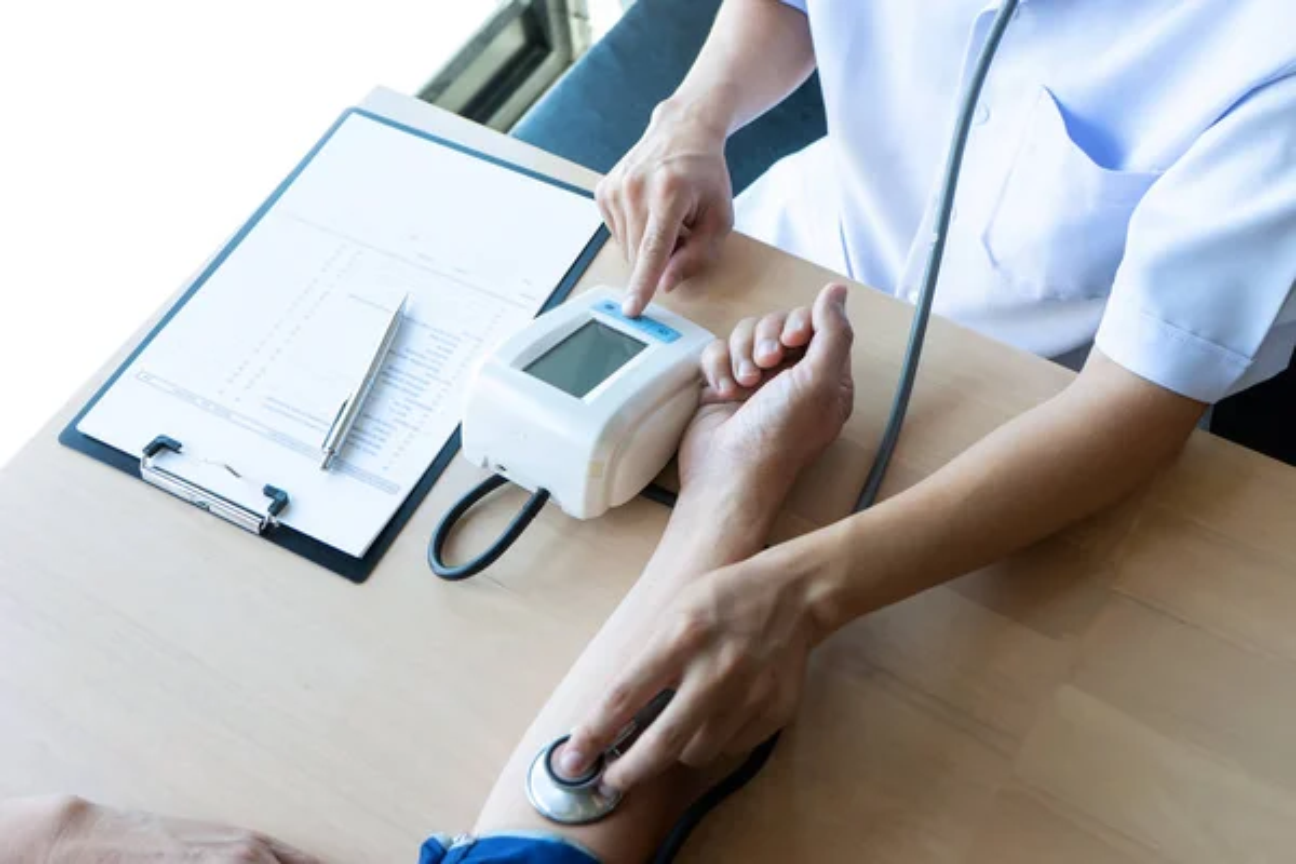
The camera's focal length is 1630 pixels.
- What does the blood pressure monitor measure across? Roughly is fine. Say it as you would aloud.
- eleven centimetres
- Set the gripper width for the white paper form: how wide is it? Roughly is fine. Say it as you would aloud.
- eighteen centimetres
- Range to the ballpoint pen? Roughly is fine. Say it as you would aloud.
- ninety-seven centimetres
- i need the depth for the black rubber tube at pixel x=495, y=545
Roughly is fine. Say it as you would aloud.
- ninety-one centimetres
